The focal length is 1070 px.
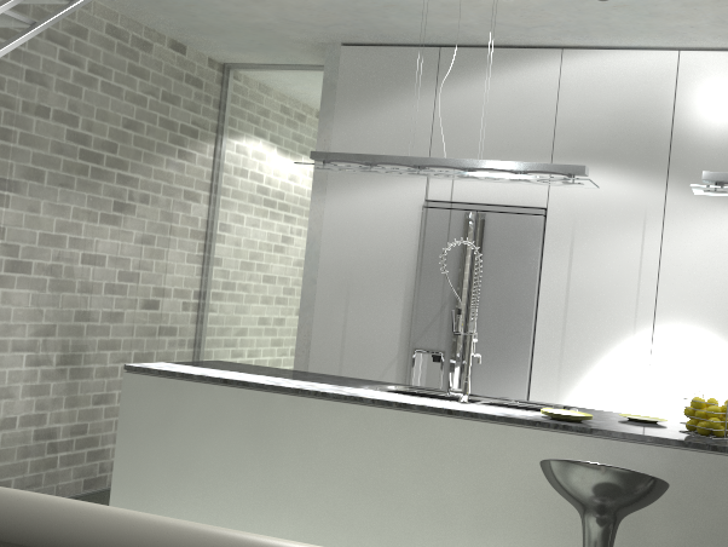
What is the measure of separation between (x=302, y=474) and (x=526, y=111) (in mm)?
2780

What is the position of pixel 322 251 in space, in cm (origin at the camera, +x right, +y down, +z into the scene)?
(-26, -14, 680)

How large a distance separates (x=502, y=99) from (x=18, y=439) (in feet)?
11.3

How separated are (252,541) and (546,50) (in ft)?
13.7

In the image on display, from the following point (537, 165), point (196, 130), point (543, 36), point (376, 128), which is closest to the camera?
point (537, 165)

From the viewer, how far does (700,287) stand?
19.5ft

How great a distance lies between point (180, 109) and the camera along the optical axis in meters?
7.38

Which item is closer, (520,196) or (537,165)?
(537,165)

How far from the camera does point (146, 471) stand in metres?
4.99

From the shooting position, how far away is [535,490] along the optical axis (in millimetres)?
4335

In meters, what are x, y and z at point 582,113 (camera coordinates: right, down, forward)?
(1.28, -0.94, 6.25)

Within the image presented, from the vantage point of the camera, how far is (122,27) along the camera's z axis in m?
6.68

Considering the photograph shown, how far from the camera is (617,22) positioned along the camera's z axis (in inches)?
224

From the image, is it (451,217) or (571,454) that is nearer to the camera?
(571,454)

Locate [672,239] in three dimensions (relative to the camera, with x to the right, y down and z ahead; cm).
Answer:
(175, -19, 603)

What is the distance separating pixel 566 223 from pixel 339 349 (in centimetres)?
161

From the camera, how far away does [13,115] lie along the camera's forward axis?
5833 millimetres

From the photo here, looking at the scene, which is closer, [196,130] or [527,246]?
[527,246]

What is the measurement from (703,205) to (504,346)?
4.55 ft

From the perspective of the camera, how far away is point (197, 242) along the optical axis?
7.75m

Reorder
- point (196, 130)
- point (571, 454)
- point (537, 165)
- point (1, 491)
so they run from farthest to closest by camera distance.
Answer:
point (196, 130) > point (537, 165) > point (571, 454) > point (1, 491)

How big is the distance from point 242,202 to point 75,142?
1.65 metres

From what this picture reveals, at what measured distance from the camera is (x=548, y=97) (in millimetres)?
6330
